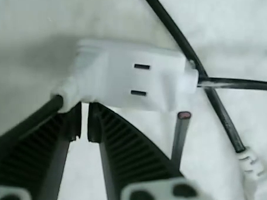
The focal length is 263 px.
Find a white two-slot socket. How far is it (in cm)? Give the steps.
Location: (132, 78)
Endpoints: (124, 41), (124, 108)
Apparent size = 108 - 41 = 67 px
Real size ≈ 3.3 cm
Distance = focal length × real size / apparent size = 263 × 3.3 / 67 = 13.0 cm
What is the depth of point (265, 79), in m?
0.139
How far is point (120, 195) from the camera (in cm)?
7.9
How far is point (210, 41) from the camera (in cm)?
13.4
